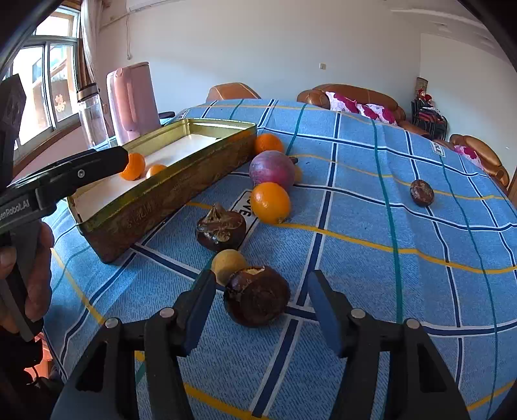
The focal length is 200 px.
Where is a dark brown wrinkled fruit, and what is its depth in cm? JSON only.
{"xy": [257, 293], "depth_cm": 9.8}
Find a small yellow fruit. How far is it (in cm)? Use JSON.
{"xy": [228, 261], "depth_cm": 13.1}
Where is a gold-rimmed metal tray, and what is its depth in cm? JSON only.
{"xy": [113, 212], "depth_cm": 14.4}
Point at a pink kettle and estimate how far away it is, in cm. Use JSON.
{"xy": [135, 117], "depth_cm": 36.0}
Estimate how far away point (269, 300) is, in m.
0.10
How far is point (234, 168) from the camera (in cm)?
28.0
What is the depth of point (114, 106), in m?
0.34
